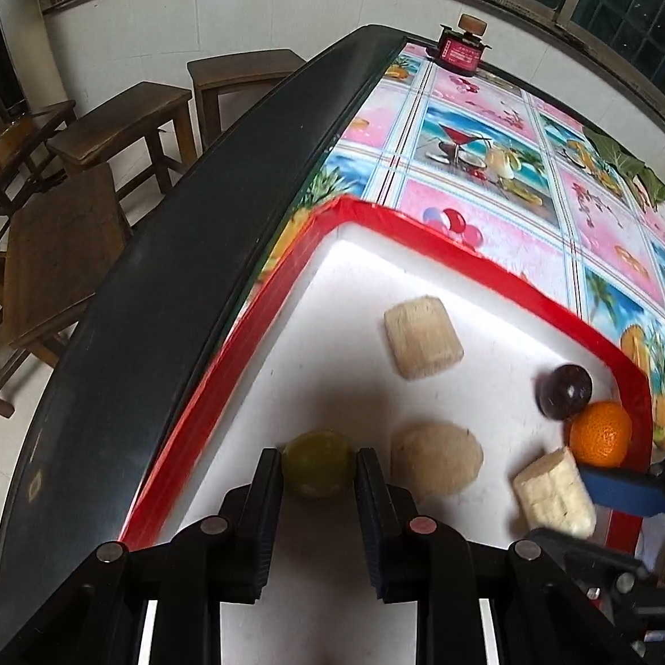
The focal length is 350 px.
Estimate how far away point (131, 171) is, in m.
1.039
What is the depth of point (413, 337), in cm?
12.7
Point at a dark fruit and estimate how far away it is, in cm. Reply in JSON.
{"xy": [566, 389], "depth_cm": 12.9}
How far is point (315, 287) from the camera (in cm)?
15.8
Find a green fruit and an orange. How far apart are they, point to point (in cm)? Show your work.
Green fruit: pixel (320, 461), depth ≈ 11.3 cm
Orange: pixel (601, 430), depth ≈ 11.9 cm
Gap in the image plane ≈ 12.8 cm
Depth gap = 11.9 - 11.3 = 0.6 cm
Straight-line distance = √(gap in the image plane² + depth gap²) = √(12.8² + 0.6²) = 12.8 cm
